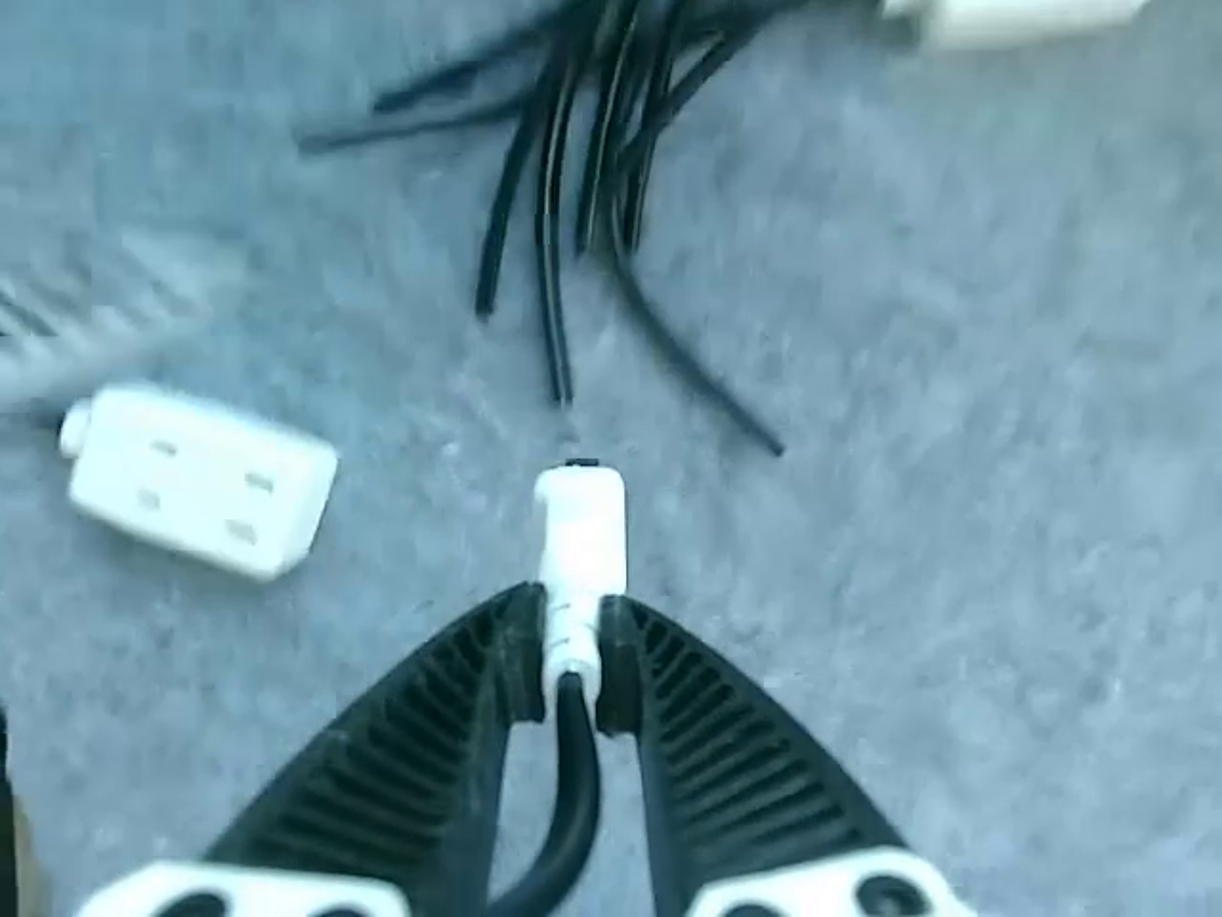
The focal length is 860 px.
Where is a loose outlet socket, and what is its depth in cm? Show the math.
Pixel: (201, 480)
Edge pixels: (63, 429), (319, 520)
Span in the image = sqrt((319 - 63)**2 + (520 - 429)**2) = 272 px
Real span ~ 5.7 cm
Distance from the camera = focal length * real span / span in the image = 860 * 5.7 / 272 = 18.0 cm
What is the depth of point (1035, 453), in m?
0.20
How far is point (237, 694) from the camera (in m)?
0.21
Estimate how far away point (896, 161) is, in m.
0.20
